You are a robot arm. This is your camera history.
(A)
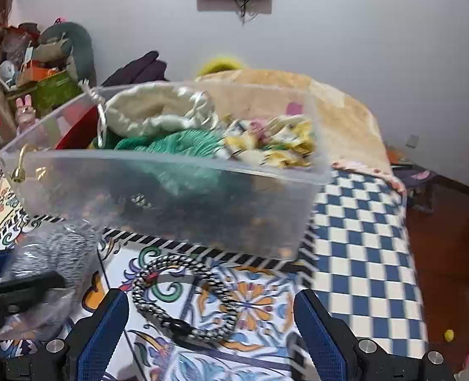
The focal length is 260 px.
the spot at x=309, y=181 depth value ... 0.126 m
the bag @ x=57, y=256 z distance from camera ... 0.131 m
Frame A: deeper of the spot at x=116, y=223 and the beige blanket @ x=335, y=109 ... the beige blanket @ x=335, y=109
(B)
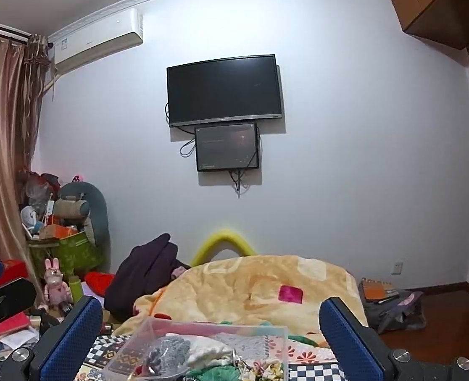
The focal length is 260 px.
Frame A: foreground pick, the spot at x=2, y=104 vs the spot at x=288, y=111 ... the spot at x=288, y=111
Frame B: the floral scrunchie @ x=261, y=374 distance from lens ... 0.290 m
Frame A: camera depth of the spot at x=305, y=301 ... 0.098 m
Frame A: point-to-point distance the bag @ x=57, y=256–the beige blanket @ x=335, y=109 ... 0.762 m
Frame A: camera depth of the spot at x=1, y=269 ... 0.110 m
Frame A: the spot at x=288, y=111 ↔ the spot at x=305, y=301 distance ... 0.205 m
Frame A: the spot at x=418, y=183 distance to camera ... 1.149 m
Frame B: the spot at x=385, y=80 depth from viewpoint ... 1.490 m
